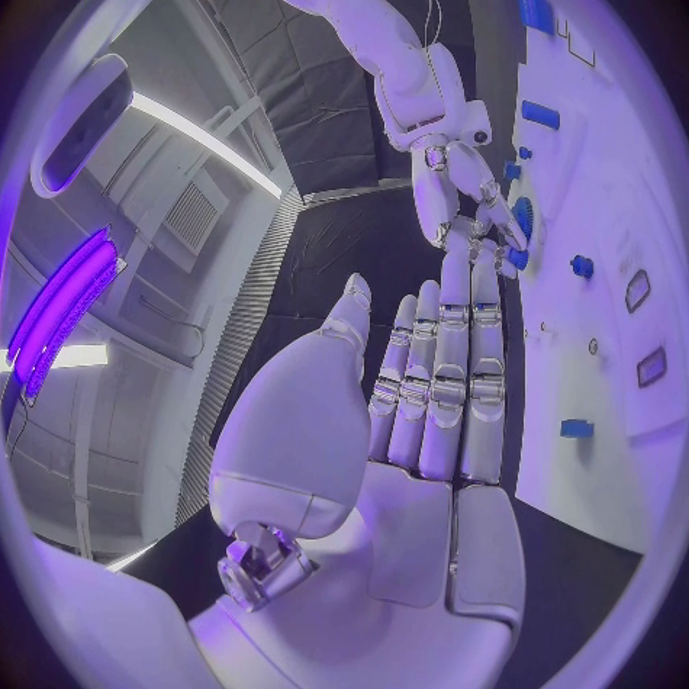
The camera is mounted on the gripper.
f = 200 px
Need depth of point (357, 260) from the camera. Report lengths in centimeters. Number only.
97.5
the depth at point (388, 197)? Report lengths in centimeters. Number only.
104.9
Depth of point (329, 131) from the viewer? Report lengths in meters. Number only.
0.888
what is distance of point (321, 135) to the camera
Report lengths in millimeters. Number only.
916
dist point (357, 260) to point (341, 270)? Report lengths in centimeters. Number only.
9.3
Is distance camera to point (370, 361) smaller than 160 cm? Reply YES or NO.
YES.
